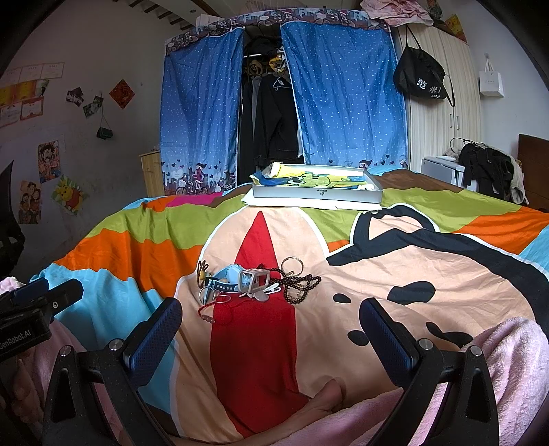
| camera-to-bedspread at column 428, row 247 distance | 369 millimeters. |
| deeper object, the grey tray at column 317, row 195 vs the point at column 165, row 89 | The point at column 165, row 89. |
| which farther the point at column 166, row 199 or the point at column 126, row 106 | The point at column 126, row 106. |
